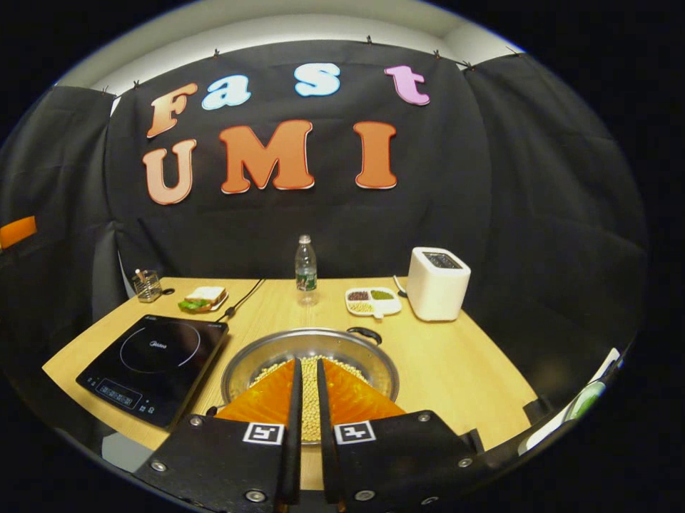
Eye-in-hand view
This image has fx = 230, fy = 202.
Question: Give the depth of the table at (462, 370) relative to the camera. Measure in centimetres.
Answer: 36.6 cm.

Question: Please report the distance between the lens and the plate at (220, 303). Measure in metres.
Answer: 0.584 m.

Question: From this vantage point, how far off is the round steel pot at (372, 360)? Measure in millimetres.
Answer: 341 mm.

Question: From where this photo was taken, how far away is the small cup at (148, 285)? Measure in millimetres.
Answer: 544 mm.

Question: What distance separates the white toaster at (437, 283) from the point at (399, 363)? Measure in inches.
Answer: 9.3 in.

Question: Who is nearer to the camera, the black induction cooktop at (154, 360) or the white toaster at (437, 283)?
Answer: The black induction cooktop.

